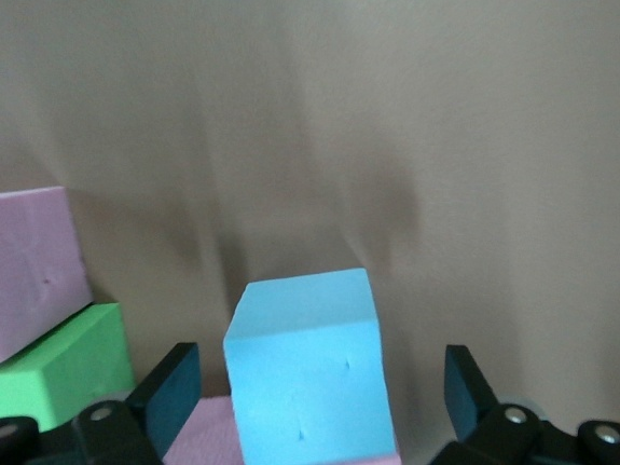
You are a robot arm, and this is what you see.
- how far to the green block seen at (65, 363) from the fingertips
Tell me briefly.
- From the fingertips, the distance to the green block seen at (65, 363) comes to 10.4 centimeters.
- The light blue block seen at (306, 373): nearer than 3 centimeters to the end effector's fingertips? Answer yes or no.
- Yes
